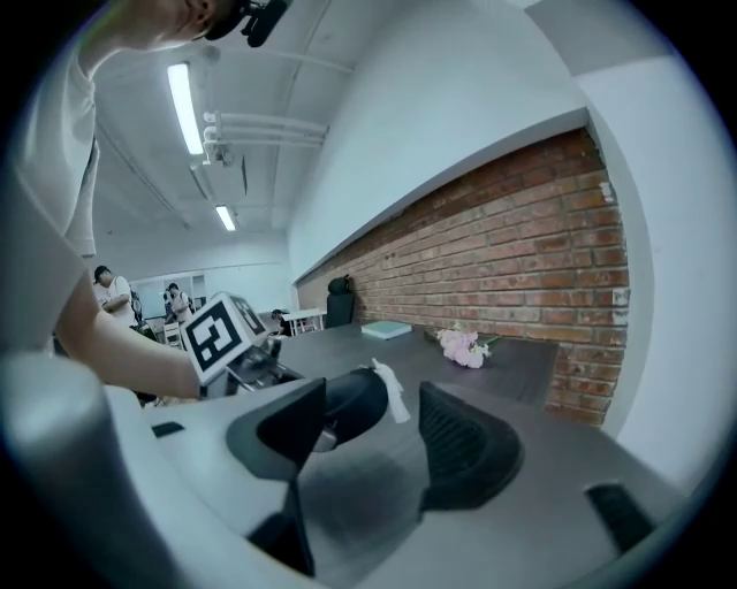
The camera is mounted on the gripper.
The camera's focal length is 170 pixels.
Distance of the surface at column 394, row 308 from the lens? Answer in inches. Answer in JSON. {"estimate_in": 45.4}
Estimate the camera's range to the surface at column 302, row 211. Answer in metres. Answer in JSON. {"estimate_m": 2.631}
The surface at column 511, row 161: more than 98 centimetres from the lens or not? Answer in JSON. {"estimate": false}
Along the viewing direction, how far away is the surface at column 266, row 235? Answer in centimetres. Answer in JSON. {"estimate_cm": 428.4}
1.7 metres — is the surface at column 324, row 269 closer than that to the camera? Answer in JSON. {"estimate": false}
